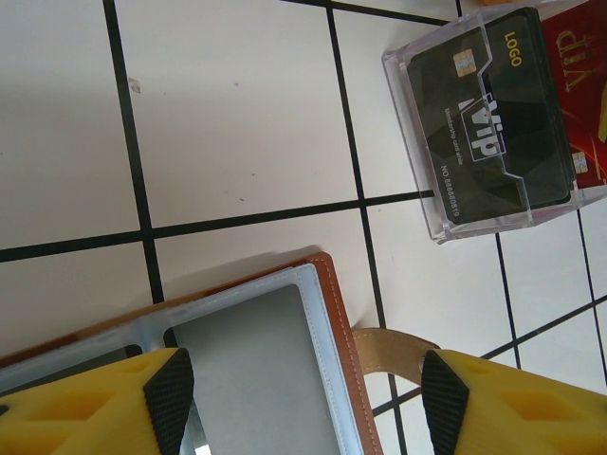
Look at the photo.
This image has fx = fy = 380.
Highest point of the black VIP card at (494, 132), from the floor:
6 centimeters
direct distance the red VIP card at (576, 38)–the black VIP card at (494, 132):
6 centimeters
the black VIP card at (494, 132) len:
9 centimeters
